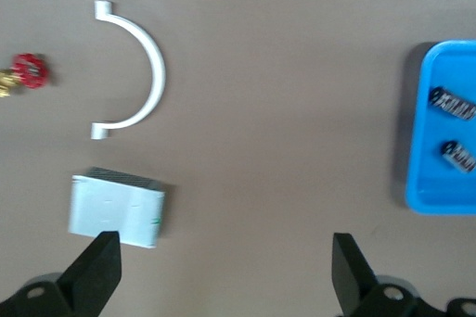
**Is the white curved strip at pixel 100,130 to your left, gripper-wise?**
Yep.

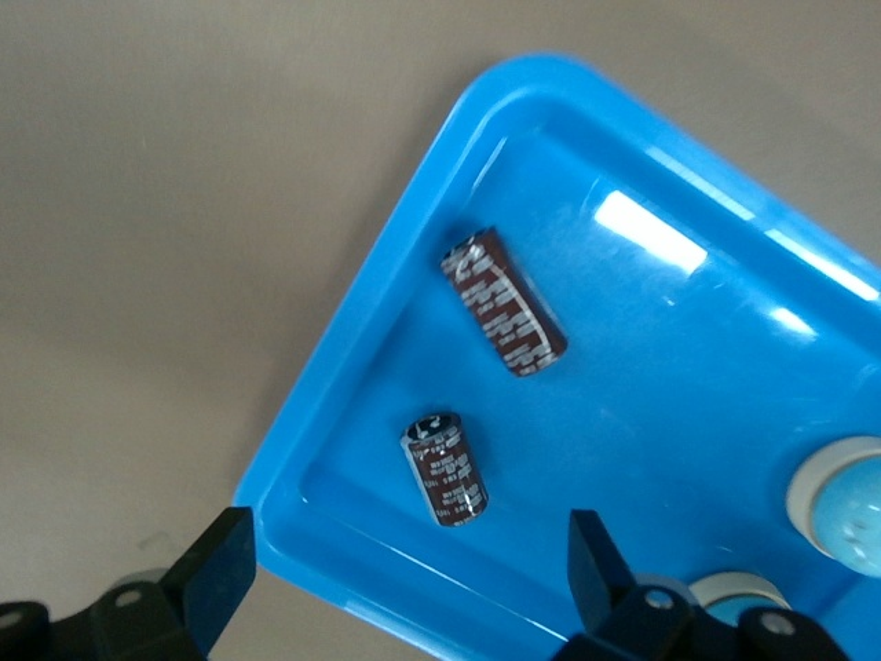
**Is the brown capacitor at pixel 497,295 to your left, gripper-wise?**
Nope.

